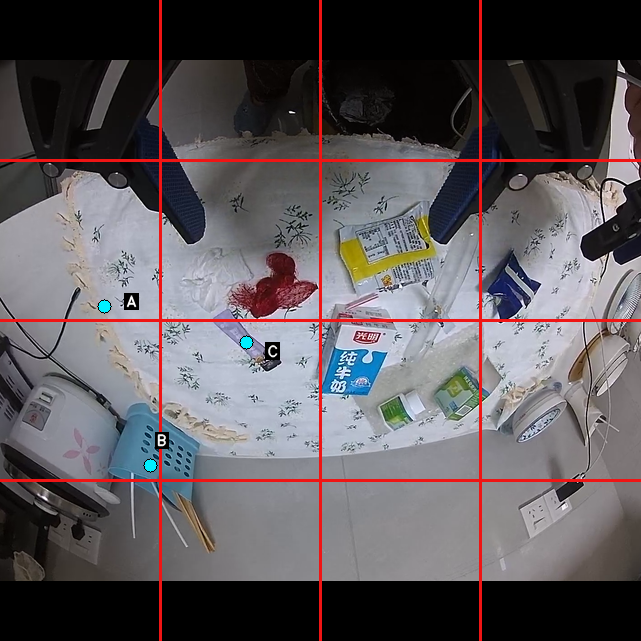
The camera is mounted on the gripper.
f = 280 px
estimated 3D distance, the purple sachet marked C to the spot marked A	198 millimeters
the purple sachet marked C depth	328 millimeters
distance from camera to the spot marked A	277 millimeters
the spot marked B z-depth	344 millimeters
